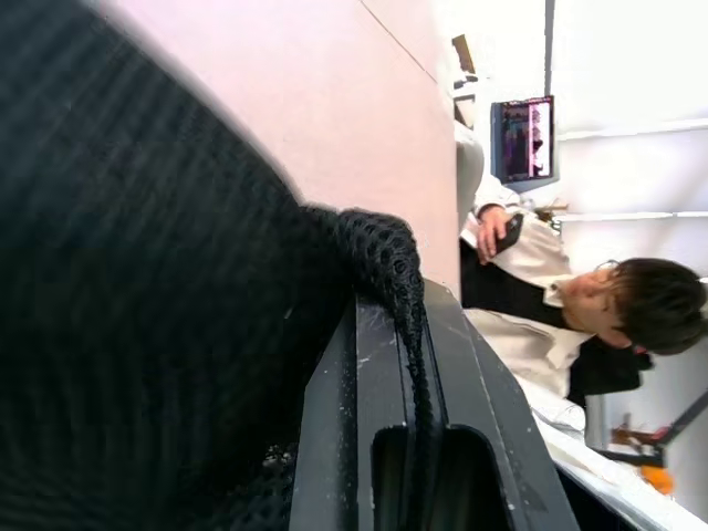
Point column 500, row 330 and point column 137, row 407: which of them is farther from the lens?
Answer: point column 500, row 330
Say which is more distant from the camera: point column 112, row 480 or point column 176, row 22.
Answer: point column 176, row 22
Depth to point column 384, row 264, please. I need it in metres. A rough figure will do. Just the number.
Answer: 0.07
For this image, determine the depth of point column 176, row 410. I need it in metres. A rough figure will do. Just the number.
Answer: 0.07
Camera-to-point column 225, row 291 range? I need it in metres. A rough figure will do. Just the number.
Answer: 0.07
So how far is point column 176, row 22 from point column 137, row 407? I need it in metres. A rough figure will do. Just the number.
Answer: 0.13
